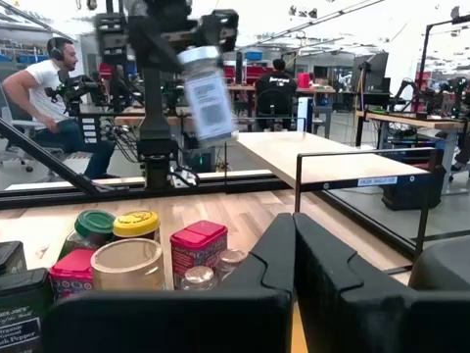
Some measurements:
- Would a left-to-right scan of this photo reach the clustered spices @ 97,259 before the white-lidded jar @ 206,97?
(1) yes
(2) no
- 1
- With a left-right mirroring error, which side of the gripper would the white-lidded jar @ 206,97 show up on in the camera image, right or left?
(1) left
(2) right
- 2
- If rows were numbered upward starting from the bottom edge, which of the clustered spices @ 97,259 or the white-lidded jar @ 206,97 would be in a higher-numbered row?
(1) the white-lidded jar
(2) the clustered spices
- 1
